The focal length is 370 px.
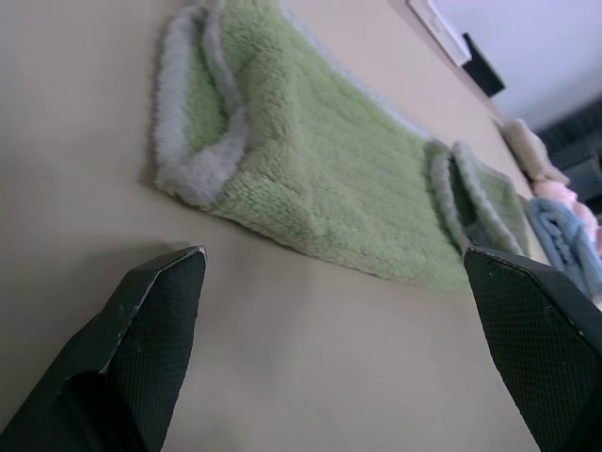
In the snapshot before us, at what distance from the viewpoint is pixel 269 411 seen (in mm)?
98

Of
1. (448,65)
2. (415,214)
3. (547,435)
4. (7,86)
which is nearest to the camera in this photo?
(547,435)

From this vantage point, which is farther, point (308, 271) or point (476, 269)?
point (308, 271)

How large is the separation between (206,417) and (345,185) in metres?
0.113

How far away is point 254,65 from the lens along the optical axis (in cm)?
12.7

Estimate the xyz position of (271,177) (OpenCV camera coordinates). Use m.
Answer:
(-0.009, -0.016, 0.116)

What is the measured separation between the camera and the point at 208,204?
108mm

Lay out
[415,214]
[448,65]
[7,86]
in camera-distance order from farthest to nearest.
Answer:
[448,65]
[415,214]
[7,86]

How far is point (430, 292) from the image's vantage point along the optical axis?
186 mm

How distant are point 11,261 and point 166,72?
7.8 centimetres

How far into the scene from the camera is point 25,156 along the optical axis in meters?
0.084

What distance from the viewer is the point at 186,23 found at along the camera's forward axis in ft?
0.452

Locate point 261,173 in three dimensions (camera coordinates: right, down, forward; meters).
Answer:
(-0.012, -0.017, 0.115)

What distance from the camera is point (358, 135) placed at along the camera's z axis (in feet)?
0.683

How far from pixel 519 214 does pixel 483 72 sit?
605 mm

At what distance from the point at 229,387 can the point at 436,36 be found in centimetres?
73.1

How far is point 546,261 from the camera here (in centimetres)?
48.0

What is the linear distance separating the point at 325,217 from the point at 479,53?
76.2 cm

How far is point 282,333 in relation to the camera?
112 mm

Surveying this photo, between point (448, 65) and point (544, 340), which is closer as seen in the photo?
point (544, 340)

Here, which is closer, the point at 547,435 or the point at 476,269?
the point at 547,435

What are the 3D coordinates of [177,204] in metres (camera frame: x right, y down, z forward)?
(-0.035, -0.007, 0.105)

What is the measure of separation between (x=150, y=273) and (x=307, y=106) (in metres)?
0.122
